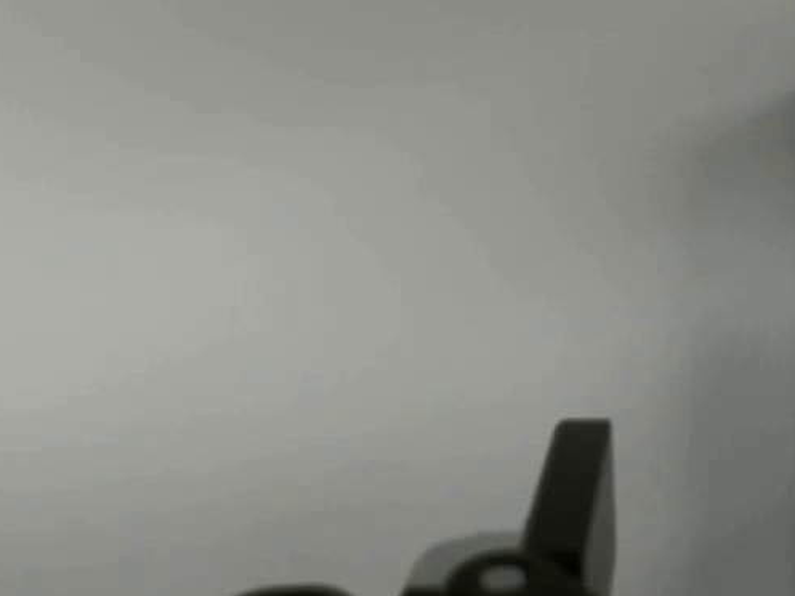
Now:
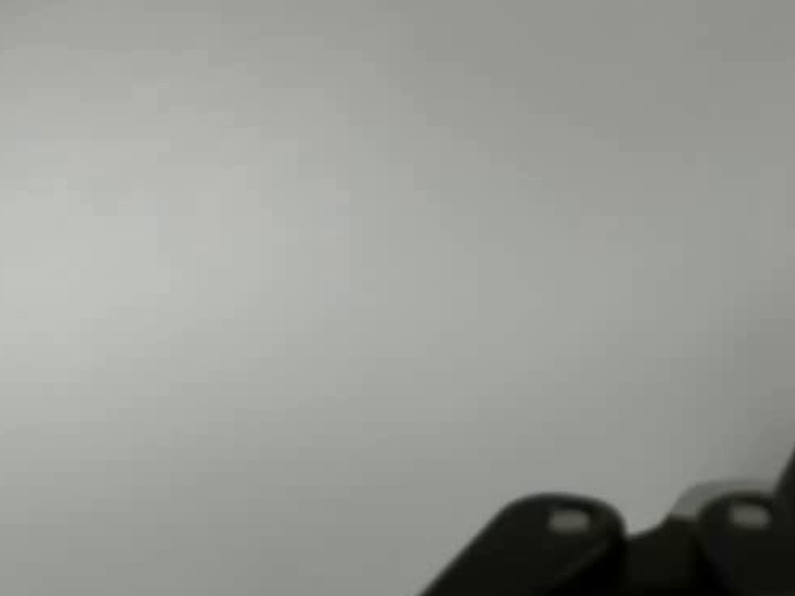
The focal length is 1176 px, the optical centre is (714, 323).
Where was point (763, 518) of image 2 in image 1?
on the gripper
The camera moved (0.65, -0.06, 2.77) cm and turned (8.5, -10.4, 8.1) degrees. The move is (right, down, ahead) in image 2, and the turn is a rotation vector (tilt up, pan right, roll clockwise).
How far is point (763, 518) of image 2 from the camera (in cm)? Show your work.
Same point in image 1: it moves with the camera, so can't triangulate
Depth ≈ 12.4 cm
